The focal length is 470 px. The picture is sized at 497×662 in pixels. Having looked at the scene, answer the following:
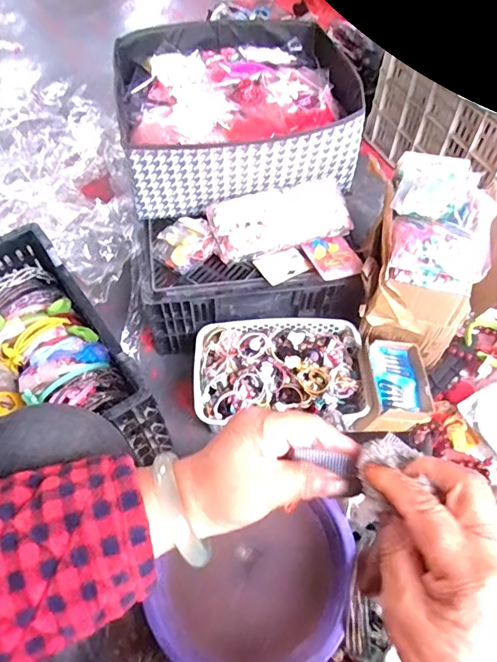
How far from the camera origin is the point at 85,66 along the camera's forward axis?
1594 mm

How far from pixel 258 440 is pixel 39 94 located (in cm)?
136.3

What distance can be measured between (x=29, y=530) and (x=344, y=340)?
0.667m

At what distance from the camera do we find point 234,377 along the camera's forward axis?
0.795 metres

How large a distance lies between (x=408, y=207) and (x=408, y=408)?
1.061 ft

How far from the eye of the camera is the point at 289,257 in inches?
32.26

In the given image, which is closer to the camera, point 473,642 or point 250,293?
point 473,642

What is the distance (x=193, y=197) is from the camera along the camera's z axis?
816 mm

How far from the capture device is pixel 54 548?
0.860 feet

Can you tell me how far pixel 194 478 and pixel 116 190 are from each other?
35.11 inches

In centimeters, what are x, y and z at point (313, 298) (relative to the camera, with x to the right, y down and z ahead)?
(12.1, -6.0, 86.3)

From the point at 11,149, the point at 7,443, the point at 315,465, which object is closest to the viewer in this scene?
the point at 315,465

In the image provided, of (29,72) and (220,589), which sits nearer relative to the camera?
(220,589)

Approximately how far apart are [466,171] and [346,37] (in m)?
0.904

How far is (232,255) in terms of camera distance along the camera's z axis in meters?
0.785

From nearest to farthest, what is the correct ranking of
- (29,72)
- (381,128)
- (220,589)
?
(220,589)
(381,128)
(29,72)

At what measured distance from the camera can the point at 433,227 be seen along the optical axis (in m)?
0.710

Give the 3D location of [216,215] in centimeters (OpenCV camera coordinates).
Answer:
(-5.3, -19.1, 77.0)

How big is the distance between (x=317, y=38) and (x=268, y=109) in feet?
0.798

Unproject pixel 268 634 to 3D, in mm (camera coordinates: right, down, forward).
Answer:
(33, 505, 775)

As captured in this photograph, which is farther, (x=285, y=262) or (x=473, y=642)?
(x=285, y=262)

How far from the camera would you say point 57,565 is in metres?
0.260

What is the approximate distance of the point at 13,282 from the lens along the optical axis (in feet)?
2.706
